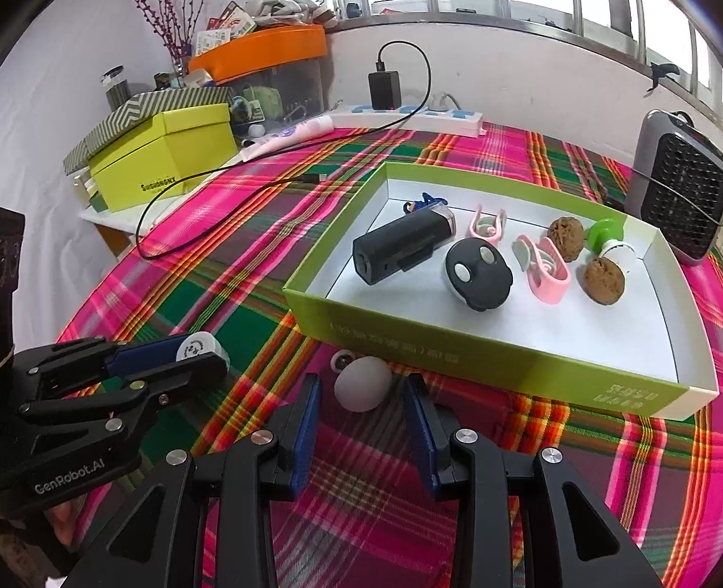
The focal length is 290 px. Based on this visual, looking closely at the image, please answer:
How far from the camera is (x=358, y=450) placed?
0.110 meters

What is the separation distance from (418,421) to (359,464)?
0.130 feet

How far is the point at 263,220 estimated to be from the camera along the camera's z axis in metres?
0.244

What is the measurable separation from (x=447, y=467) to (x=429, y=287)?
110mm

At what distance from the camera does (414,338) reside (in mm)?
112

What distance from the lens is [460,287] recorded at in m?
0.137

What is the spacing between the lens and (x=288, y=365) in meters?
0.142

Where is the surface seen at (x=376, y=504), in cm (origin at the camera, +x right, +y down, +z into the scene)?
(0.6, 8.3, 9.3)

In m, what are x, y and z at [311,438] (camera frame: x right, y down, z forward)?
(-0.017, 0.048, 0.088)

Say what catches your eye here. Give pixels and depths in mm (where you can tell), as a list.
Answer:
- grey fan heater [679,204]
- black round gadget [478,275]: 143 mm
- green tray [457,360]: 112 mm

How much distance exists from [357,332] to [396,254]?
54 millimetres

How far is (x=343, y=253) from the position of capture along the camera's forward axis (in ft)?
0.577

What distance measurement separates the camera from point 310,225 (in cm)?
22.4

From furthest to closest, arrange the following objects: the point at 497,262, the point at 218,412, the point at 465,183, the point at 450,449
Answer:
the point at 465,183 → the point at 497,262 → the point at 218,412 → the point at 450,449

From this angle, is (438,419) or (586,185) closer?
(438,419)

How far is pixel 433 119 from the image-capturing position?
1.154ft

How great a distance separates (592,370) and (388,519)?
99 mm

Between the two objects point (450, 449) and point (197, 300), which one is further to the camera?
point (197, 300)
